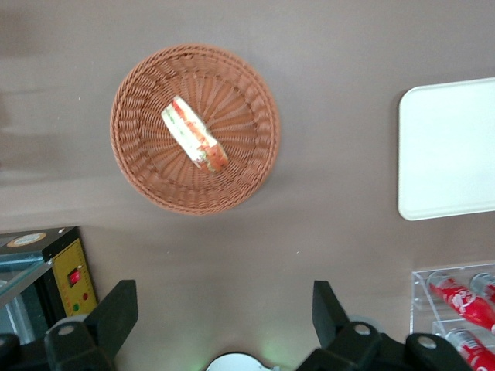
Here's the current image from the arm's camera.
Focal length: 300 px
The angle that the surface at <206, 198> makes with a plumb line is 33°.
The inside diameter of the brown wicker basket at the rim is 27.5 cm.
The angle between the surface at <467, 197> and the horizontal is 0°.
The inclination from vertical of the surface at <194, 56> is 35°.
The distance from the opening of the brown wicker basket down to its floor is 4.5 cm.
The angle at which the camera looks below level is 76°.
